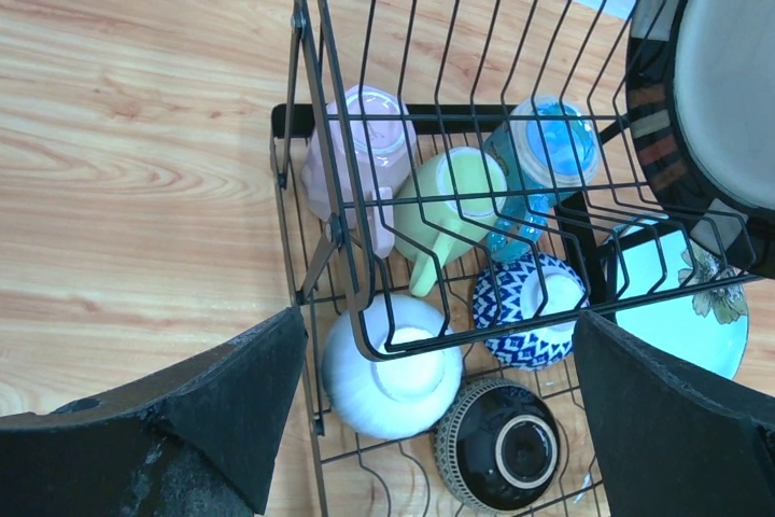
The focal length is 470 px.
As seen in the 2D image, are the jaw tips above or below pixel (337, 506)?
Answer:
In the 2D image, the jaw tips are above pixel (337, 506).
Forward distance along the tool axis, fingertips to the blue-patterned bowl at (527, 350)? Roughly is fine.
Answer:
About 12cm, forward only.
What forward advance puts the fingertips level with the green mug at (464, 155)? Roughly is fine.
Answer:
21cm ahead.
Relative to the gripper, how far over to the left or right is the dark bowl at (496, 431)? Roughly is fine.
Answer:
4cm right, more or less.
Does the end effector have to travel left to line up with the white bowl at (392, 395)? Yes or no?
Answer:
Yes.
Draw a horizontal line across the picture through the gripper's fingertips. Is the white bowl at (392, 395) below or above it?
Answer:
In the picture, the white bowl at (392, 395) is below the gripper's fingertips.
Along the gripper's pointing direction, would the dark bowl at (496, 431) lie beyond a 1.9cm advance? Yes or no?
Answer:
Yes.
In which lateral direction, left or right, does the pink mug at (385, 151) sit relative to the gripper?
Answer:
I'm going with left.
